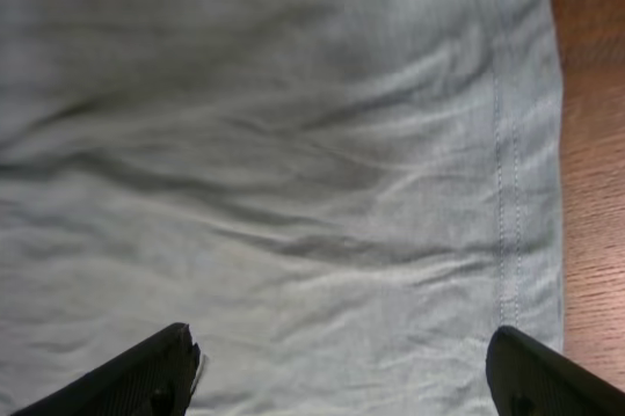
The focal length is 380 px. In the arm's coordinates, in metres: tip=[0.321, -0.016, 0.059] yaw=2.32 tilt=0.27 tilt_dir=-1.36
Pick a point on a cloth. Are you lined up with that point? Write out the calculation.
Cloth: pixel (298, 173)
Spot straight below the gripper: (379, 243)
Offset right in the picture ~ -0.034 m
Offset up in the picture ~ 0.028 m
Picture right, in the arm's axes = (cos(yaw), sin(yaw)) = (cos(2.32), sin(2.32)) = (-0.681, 0.732)
Picture up, in the arm's axes = (-sin(yaw), cos(yaw)) = (-0.732, -0.681)
Move = offset right * picture right + offset up * picture up = -0.034 * (-0.681, 0.732) + 0.028 * (-0.732, -0.681) = (0.003, -0.044) m
New position = tip + move = (0.321, -0.016) + (0.003, -0.044) = (0.324, -0.060) m
Length of the move = sqrt(0.003**2 + (-0.044)**2) = 0.044 m
Lined up (within 0.02 m)? 0.044 >= 0.02, so no
